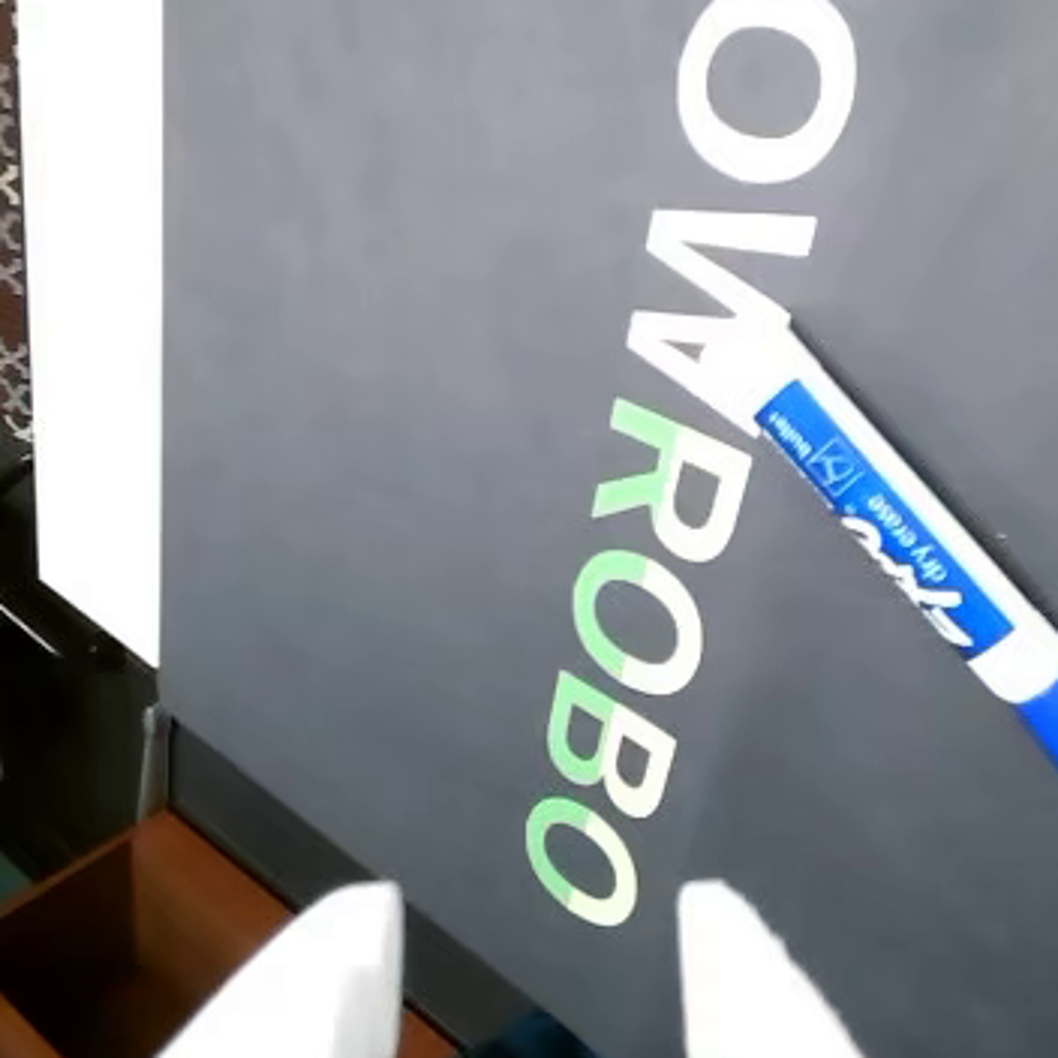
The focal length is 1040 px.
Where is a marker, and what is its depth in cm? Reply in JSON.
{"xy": [773, 389], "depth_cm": 21.8}
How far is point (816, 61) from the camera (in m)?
0.21
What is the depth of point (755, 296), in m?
0.23
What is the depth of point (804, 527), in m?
0.24
